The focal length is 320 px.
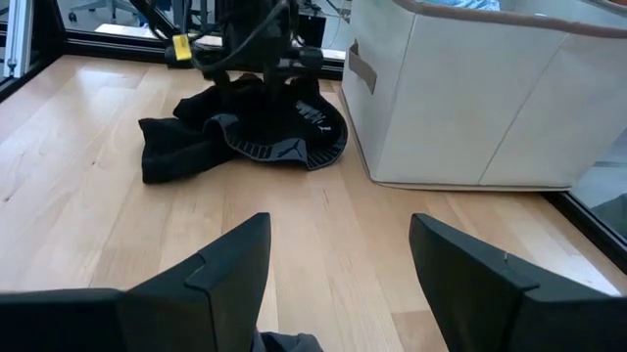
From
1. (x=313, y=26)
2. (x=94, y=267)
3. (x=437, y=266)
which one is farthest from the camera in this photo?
(x=313, y=26)

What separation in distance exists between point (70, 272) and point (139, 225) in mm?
62

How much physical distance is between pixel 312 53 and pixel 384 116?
116 millimetres

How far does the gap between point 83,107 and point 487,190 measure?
0.55 m

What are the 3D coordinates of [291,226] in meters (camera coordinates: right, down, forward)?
(-0.023, 0.052, 0.320)

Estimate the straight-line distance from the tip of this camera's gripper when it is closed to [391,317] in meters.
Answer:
0.19

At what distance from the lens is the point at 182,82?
0.52 m

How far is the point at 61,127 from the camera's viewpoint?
382 millimetres

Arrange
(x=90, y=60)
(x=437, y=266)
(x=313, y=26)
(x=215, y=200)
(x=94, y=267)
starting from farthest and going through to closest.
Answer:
(x=313, y=26) → (x=90, y=60) → (x=215, y=200) → (x=94, y=267) → (x=437, y=266)

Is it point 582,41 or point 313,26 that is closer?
point 582,41

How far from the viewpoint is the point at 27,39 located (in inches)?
18.96

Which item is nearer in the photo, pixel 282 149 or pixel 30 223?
pixel 30 223

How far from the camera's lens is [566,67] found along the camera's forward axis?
301 mm

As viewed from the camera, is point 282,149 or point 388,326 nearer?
point 388,326

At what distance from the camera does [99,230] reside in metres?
0.28

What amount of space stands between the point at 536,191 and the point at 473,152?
13.5cm

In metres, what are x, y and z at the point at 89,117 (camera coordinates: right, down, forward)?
(-0.290, -0.074, 0.406)

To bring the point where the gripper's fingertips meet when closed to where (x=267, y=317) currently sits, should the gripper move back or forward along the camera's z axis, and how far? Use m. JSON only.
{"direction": "forward", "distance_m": 0.137}

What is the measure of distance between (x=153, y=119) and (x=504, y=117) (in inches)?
15.21

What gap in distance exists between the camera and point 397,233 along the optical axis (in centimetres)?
33.7

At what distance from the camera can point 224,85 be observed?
37.6 cm

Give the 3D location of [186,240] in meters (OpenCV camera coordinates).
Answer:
(-0.116, 0.059, 0.287)

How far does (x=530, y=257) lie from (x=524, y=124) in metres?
0.14

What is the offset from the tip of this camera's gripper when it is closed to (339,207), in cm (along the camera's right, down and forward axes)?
(1.7, 1.8, 24.3)

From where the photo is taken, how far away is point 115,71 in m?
0.52

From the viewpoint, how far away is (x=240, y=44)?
32.6 centimetres

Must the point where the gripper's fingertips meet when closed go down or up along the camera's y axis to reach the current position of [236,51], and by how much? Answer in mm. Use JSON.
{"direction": "up", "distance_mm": 145}
